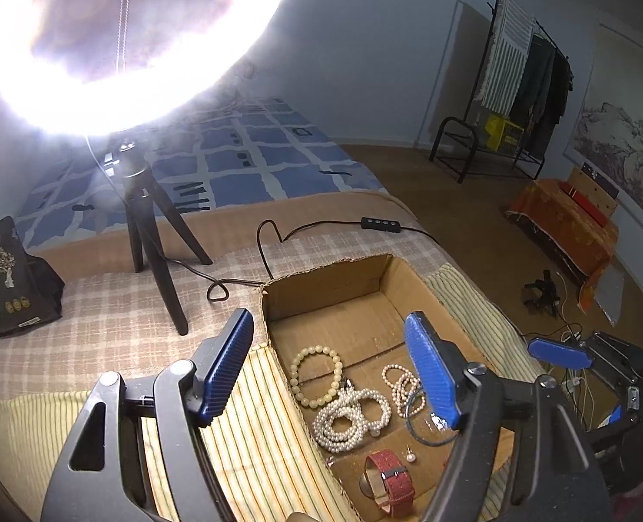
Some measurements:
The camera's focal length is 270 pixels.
By my estimate, the black tripod @ column 152, row 232 is twenty-two centimetres from the camera.
Taking depth into account, the open cardboard box @ column 326, row 283 and the black tripod @ column 152, row 232 are nineteen centimetres apart.
Along the camera's viewing axis, the spot at pixel column 522, row 148 is one hundred sixty-seven centimetres out.
Of the open cardboard box @ column 326, row 283 and the pearl earring @ column 410, row 457, the more distant from the viewpoint is the open cardboard box.
Of the spot at pixel column 187, row 306 and the spot at pixel column 484, row 104, the one nearer the lens is the spot at pixel column 187, row 306.
Between the spot at pixel column 327, row 251 and the spot at pixel column 516, row 253, the more distant from the lens is the spot at pixel column 516, row 253.
A string stretched from the pearl earring @ column 410, row 457 to the spot at pixel column 327, row 251 would measure twenty-nine centimetres.
The range from the camera to the spot at pixel column 397, row 180 is one hundred thirty-nine centimetres.
